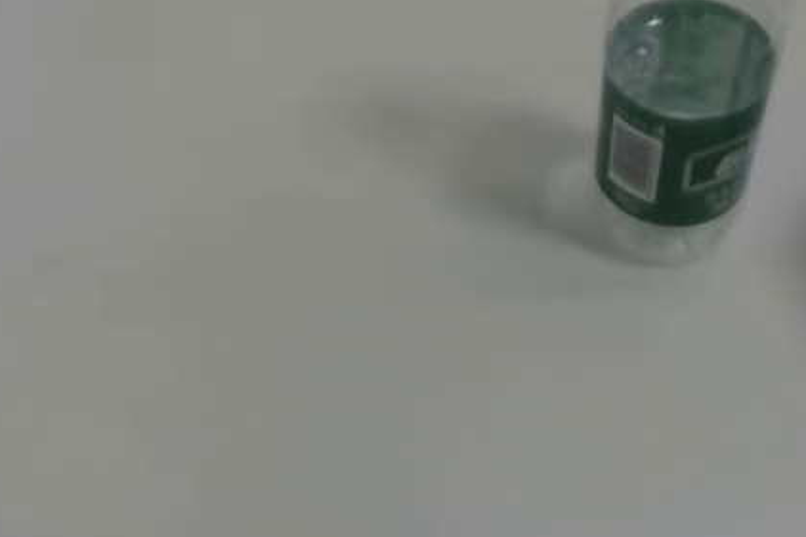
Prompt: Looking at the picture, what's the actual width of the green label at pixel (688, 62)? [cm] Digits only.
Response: 4.9

